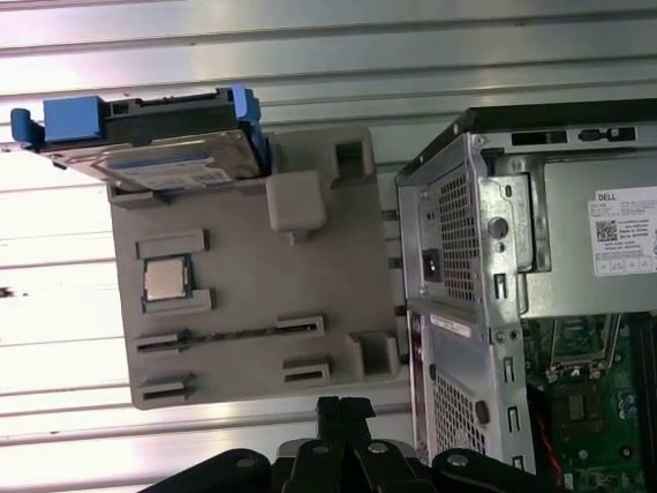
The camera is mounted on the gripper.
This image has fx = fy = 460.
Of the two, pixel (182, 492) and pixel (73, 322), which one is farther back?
pixel (73, 322)
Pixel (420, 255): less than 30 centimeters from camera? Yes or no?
No.
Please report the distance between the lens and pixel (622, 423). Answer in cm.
37.1
